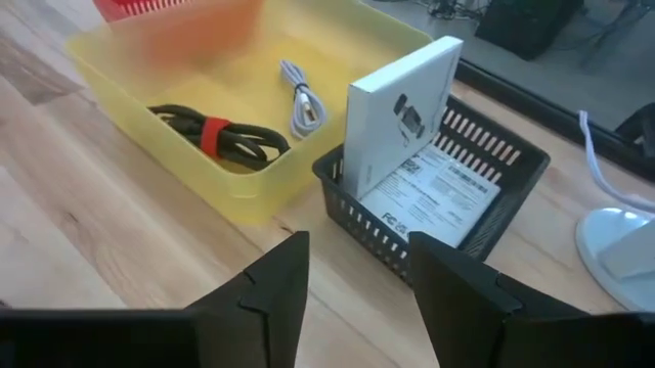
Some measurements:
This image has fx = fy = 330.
If one sentence says the black basket at x=474, y=139 is not left of centre and another says the black basket at x=474, y=139 is not right of centre, which sentence is wrong, the second or the first?
A. the first
B. the second
B
Would the right arm have the shorter reach to the black basket at x=474, y=139, if arms stood at the photo's left and right edges?
A. yes
B. no
A
